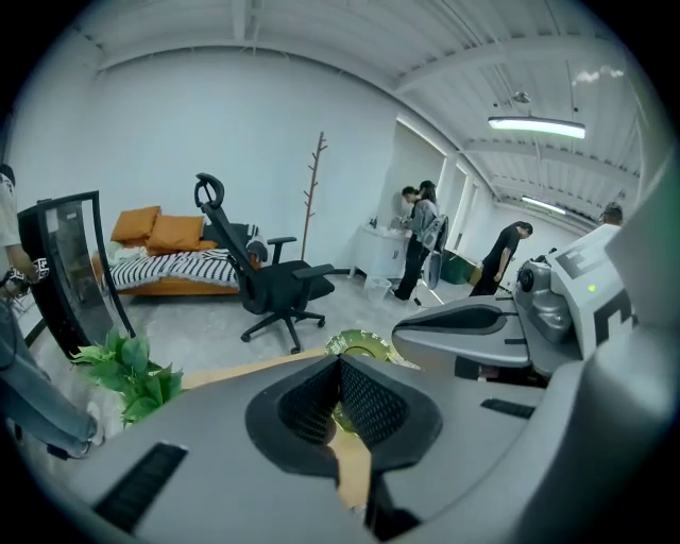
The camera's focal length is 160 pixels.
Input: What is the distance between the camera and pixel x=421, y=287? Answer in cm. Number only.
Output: 260.4
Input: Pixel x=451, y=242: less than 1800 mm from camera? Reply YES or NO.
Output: NO.
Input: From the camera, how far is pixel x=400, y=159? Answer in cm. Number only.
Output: 204.5
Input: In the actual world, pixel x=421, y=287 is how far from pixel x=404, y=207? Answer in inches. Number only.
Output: 54.4
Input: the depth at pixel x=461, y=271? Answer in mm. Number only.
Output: 2951
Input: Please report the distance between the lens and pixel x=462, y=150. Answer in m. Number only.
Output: 2.181
